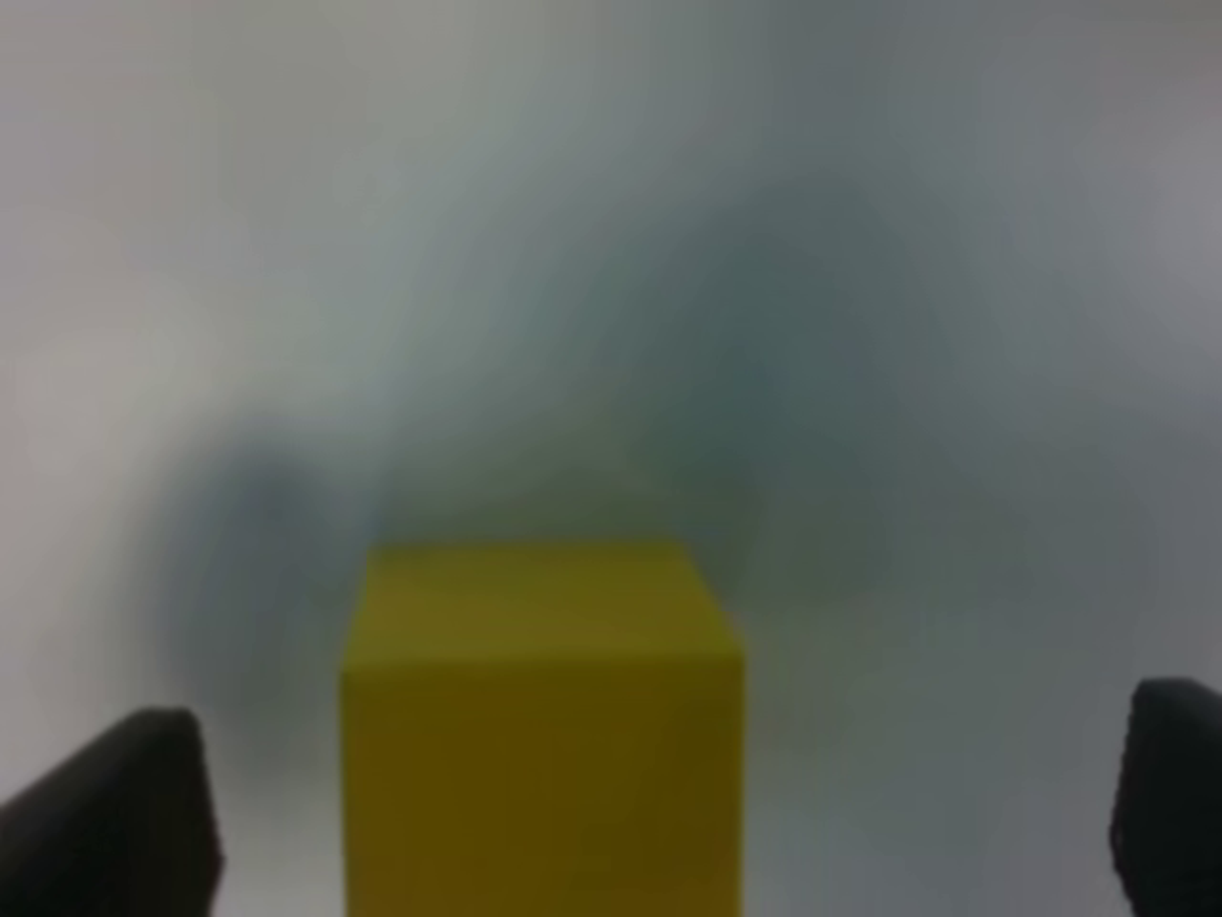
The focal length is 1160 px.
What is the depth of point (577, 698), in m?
0.110
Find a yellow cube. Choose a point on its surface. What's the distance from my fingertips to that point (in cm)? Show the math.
Where the fingertips would meet: at (639, 750), depth ≈ 12.0 cm
Yellow cube: at (543, 726), depth ≈ 11.0 cm
Forward = object depth - fingertip depth = 11.0 - 12.0 = -1.0 cm
Right of the fingertips ≈ -0.9 cm
Down from the fingertips ≈ -0.5 cm
Straight-line distance = sqrt(forward^2 + right^2 + down^2) = sqrt((-1.0)^2 + (-0.9)^2 + (-0.5)^2) = 1.4 cm
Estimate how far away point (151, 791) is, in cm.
10.5
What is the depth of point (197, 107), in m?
0.134
